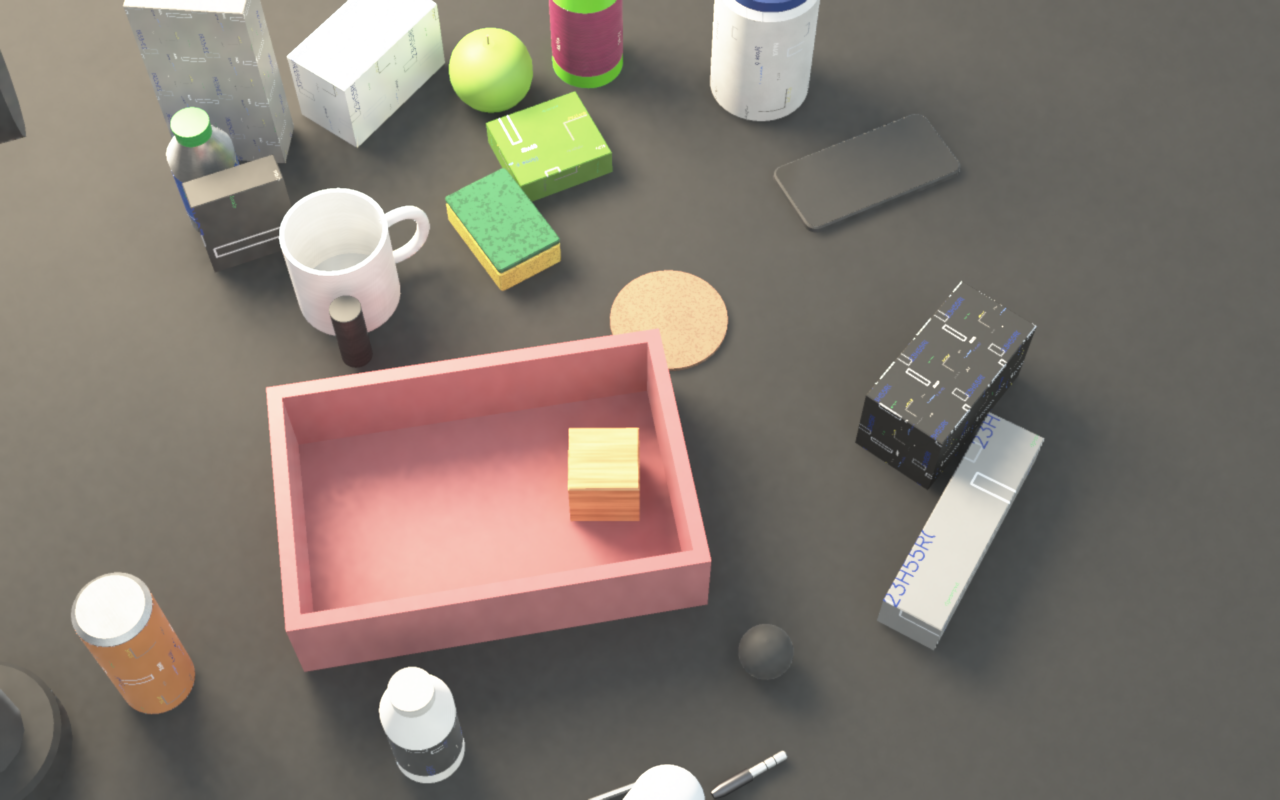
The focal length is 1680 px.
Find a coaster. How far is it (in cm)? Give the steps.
Location: (675, 313)
Opposite edges: (625, 286), (719, 346)
Size in the image = √((719 - 625)² + (346 - 286)²) = 112 px
True size ≈ 9.5 cm
Depth = focal length · true size / size in the image = 1680 · 9.5 / 112 = 142.5 cm
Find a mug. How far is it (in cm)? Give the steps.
Location: (343, 244)
Opposite edges: (326, 332), (364, 195)
Size in the image = √((364 - 326)² + (332 - 195)²) = 142 px
True size ≈ 11.5 cm
Depth = focal length · true size / size in the image = 1680 · 11.5 / 142 = 136.1 cm
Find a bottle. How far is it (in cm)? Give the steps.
Location: (422, 726)
Opposite edges: (386, 735), (456, 714)
Size in the image = √((456 - 386)² + (735 - 714)²) = 73 px
True size ≈ 4.8 cm
Depth = focal length · true size / size in the image = 1680 · 4.8 / 73 = 110.5 cm
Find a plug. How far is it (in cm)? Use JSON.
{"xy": [745, 776], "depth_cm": 118.0}
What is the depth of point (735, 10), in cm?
138.6
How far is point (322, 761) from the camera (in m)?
1.195
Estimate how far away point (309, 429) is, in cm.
130.6
